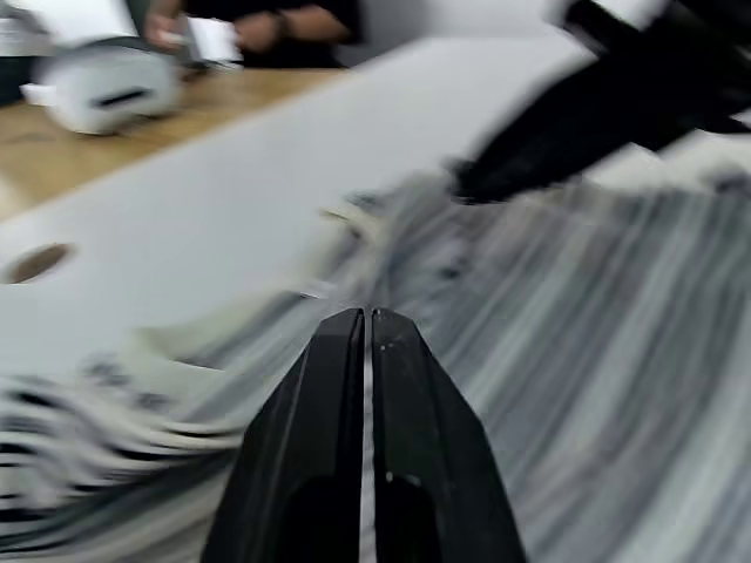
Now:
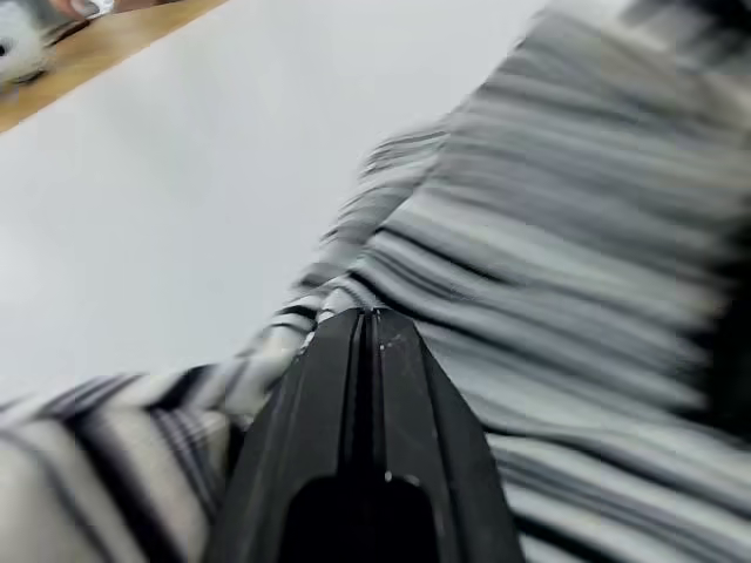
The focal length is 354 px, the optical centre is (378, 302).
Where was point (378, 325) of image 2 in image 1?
on the gripper
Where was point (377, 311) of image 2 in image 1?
on the gripper
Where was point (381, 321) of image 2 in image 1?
on the gripper
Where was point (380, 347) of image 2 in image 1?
on the gripper
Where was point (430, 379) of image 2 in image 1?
on the gripper
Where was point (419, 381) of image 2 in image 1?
on the gripper
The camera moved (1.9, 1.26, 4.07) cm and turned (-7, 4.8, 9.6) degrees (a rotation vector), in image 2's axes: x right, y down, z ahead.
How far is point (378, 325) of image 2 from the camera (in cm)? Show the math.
Match in image 1: it moves with the camera, so can't triangulate
Depth by eye ≈ 7.8 cm
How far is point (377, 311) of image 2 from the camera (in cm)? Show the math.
Match in image 1: it moves with the camera, so can't triangulate
Depth by eye ≈ 8.4 cm
